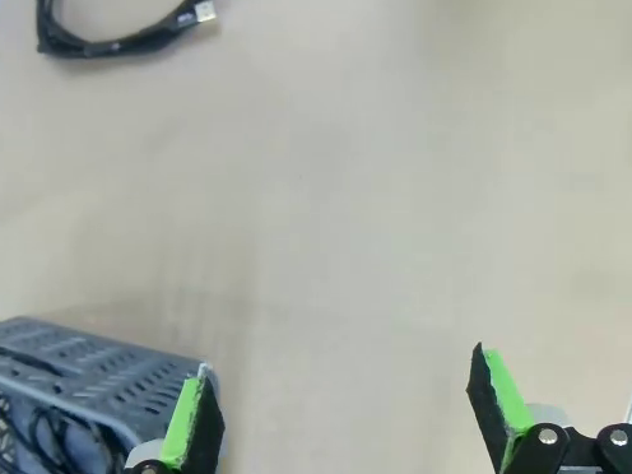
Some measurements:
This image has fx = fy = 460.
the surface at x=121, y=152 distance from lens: 312 millimetres
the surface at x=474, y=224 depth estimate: 283 millimetres
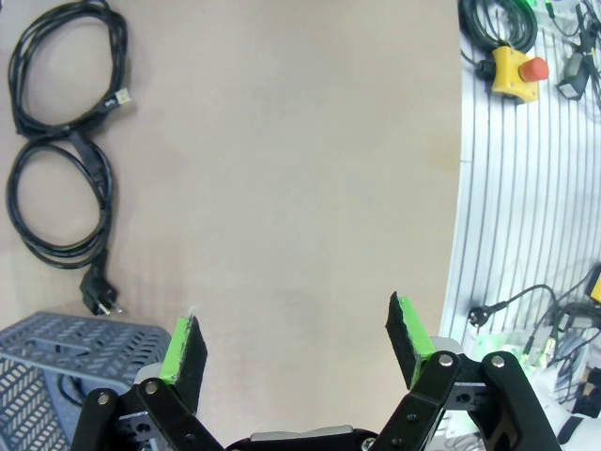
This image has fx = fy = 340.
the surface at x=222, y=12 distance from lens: 292 millimetres
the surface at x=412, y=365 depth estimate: 102 millimetres
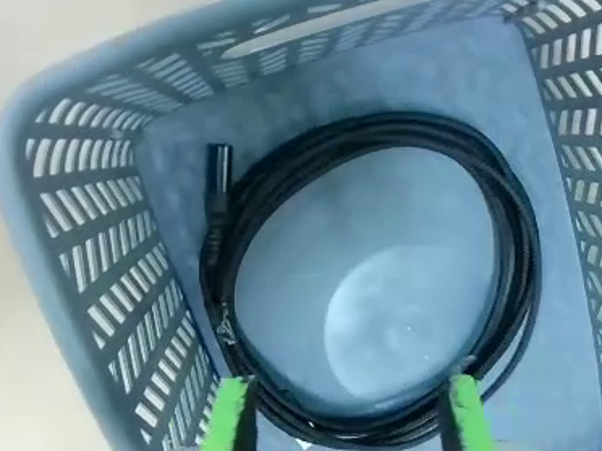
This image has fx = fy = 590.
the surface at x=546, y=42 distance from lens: 253 millimetres
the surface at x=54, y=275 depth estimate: 157 millimetres
